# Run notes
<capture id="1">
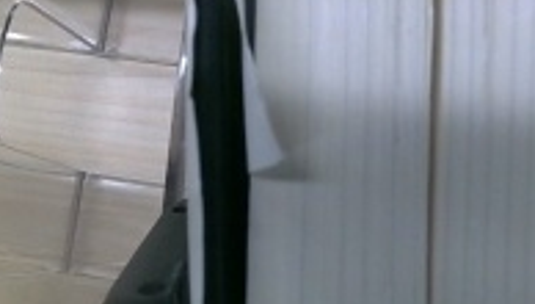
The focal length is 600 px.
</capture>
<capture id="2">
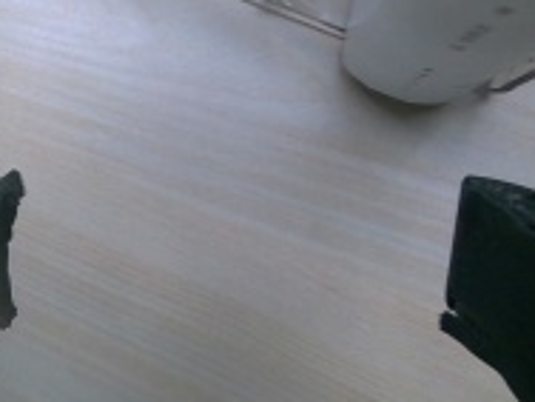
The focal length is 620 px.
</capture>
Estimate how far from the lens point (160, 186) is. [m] 0.206 m
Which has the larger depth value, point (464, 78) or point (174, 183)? point (174, 183)
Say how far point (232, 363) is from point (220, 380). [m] 0.007 m
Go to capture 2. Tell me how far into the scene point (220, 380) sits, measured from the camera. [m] 0.203 m
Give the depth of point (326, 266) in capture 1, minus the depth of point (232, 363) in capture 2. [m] -0.138 m
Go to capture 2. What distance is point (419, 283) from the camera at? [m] 0.205 m
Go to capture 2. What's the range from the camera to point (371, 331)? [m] 0.204 m
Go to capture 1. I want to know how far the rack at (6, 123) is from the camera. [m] 0.291 m
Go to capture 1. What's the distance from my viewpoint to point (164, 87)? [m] 0.282 m
